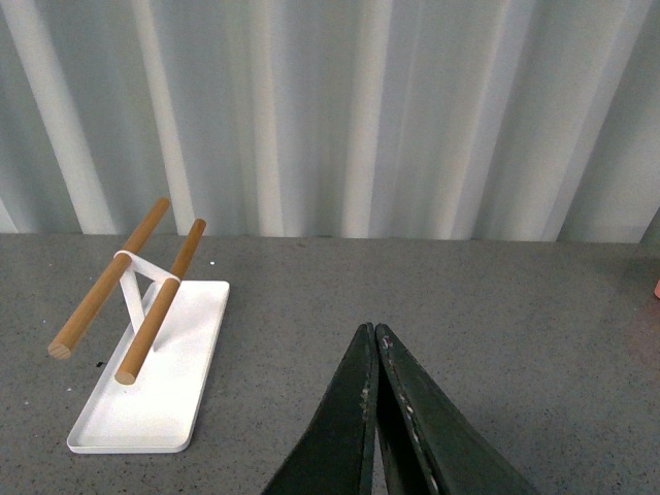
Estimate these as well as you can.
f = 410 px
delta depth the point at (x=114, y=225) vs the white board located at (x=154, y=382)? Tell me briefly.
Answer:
Estimated 24.8 cm.
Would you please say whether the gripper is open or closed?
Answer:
It looks closed.
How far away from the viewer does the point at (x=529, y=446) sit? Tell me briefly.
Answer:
Estimated at 38.1 cm.
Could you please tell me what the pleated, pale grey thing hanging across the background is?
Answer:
It appears to be a curtain.
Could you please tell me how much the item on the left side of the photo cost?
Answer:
Sorry, the photo can't show that.
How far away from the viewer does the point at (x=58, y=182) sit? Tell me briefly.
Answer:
Looks like 64.2 cm.
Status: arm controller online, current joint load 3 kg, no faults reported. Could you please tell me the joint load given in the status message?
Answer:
It is 3 kg.
